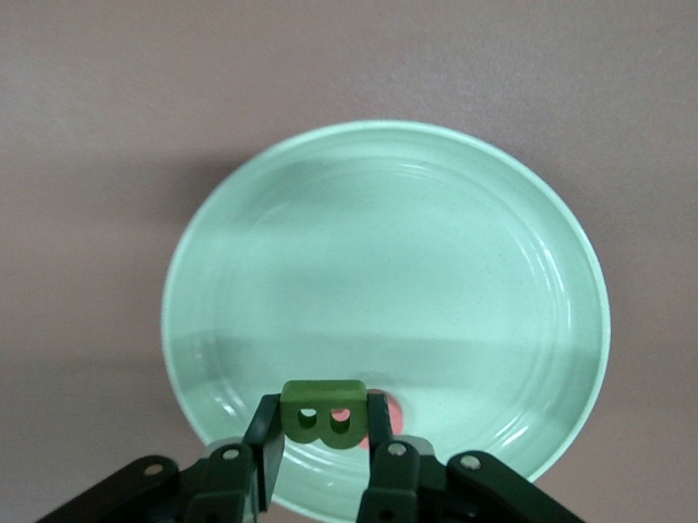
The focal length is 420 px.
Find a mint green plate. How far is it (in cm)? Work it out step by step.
Pixel: (396, 256)
Edge pixels: (171, 266), (608, 316)
Size in pixels = sqrt((608 - 171)^2 + (316 - 266)^2) = 440 px
Real size: about 18.7 cm
Distance from the camera = focal length * real size / size in pixels = 420 * 18.7 / 440 = 17.9 cm
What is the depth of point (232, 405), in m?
0.21
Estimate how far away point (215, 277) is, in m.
0.20
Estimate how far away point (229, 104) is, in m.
0.19
